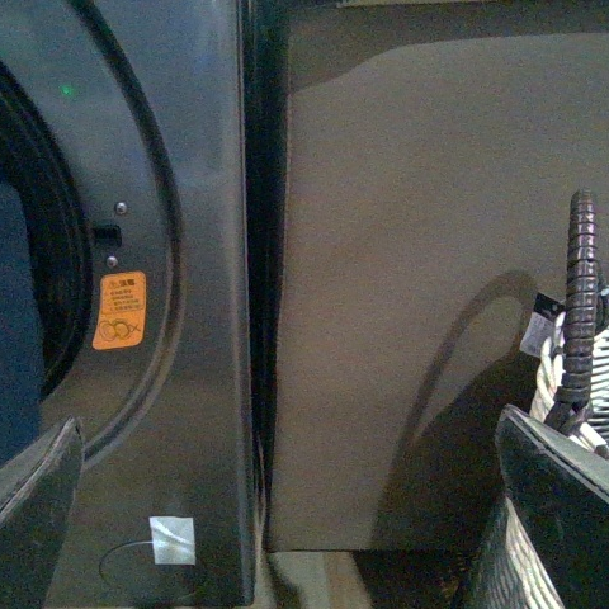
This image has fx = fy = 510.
Q1. Quick sanity check: is the orange sticker closer than 50 cm to the end effector tips?
A1. Yes.

